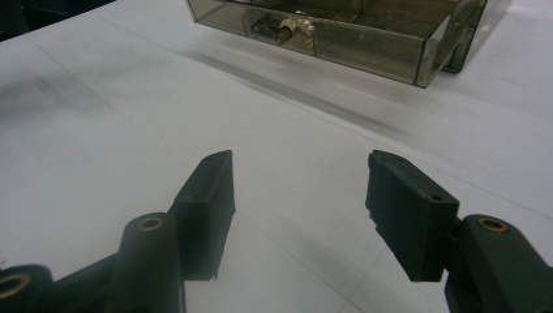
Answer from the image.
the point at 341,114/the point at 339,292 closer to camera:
point at 339,292
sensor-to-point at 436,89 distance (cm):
21
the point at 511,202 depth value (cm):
14
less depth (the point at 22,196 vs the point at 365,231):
point at 365,231
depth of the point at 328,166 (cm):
18
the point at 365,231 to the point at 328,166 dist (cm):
5
